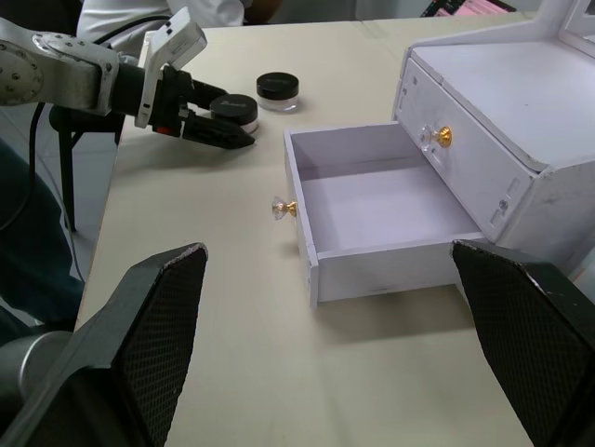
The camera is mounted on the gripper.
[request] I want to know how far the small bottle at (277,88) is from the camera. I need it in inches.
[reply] Estimated at 16.9 inches.
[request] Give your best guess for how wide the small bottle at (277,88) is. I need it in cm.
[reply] That'd be about 4.9 centimetres.
